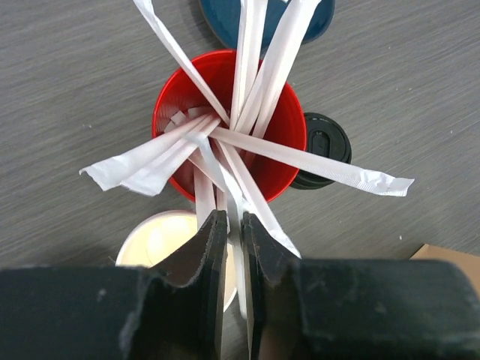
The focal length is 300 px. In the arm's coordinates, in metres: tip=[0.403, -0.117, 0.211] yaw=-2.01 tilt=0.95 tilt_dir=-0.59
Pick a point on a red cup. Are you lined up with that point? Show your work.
Red cup: pixel (181, 95)
Going straight down, the gripper lands at: (233, 217)
Gap right in the picture ≈ -0.026 m
Gap up in the picture ≈ 0.085 m
Picture right, in the arm's axes = (cos(yaw), sin(yaw)) = (cos(-2.01), sin(-2.01)) = (-0.425, -0.905)
Picture up, in the arm's axes = (-sin(yaw), cos(yaw)) = (0.905, -0.425)
Move = gap right * picture right + gap up * picture up = -0.026 * (-0.425, -0.905) + 0.085 * (0.905, -0.425) = (0.088, -0.013) m
New position = tip + move = (0.403, -0.117) + (0.088, -0.013) = (0.491, -0.130) m
Distance to move = sqrt(0.088^2 + (-0.013)^2) = 0.089 m
Lined up (within 0.02 m)? 0.089 >= 0.02, so no
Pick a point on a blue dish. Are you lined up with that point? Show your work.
Blue dish: pixel (220, 13)
Going straight down, the gripper lands at: (233, 217)
Gap right in the picture ≈ 0.019 m, ignoring height (the point only appears left of the landing spot because of the viewpoint)
Gap up in the picture ≈ 0.217 m
Picture right, in the arm's axes = (cos(yaw), sin(yaw)) = (cos(-2.01), sin(-2.01)) = (-0.425, -0.905)
Picture up, in the arm's axes = (-sin(yaw), cos(yaw)) = (0.905, -0.425)
Move = gap right * picture right + gap up * picture up = 0.019 * (-0.425, -0.905) + 0.217 * (0.905, -0.425) = (0.188, -0.109) m
New position = tip + move = (0.403, -0.117) + (0.188, -0.109) = (0.591, -0.226) m
Distance to move = sqrt(0.188^2 + (-0.109)^2) = 0.217 m
Lined up (within 0.02 m)? 0.217 >= 0.02, so no
